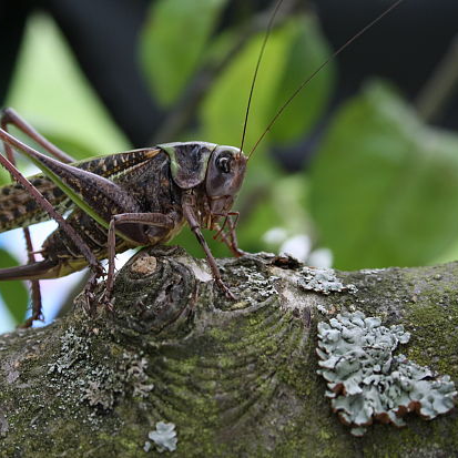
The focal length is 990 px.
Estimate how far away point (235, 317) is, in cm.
12.7
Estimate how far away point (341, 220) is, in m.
0.212
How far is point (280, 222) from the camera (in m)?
0.249
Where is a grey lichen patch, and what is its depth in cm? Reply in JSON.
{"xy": [376, 374], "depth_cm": 12.7}
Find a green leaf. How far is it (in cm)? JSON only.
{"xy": [392, 183], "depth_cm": 21.4}
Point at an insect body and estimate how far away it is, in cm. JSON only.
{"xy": [101, 203], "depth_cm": 16.6}
